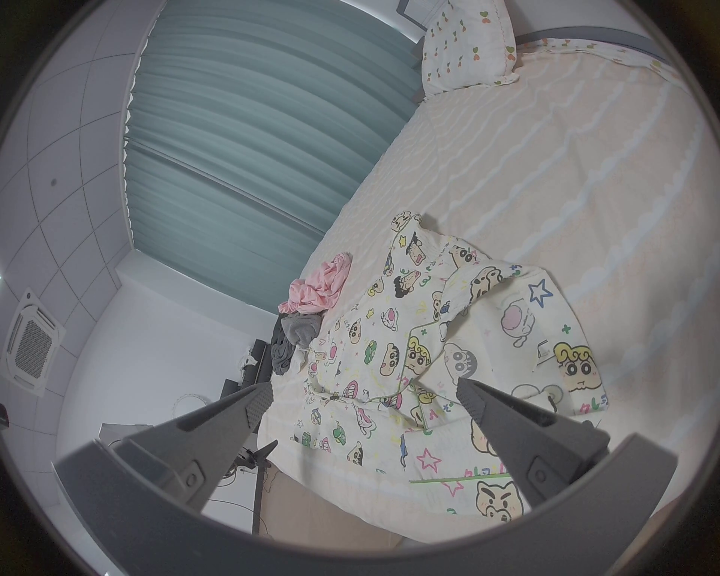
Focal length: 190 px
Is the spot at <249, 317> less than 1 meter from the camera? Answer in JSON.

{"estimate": false}

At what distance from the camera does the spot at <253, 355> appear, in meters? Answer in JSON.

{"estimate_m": 2.328}

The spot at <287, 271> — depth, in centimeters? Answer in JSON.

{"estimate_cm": 212.4}

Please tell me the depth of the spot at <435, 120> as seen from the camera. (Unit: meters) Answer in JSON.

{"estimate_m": 0.508}

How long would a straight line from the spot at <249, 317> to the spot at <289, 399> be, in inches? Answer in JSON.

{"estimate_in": 89.6}

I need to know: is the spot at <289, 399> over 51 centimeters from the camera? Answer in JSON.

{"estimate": true}

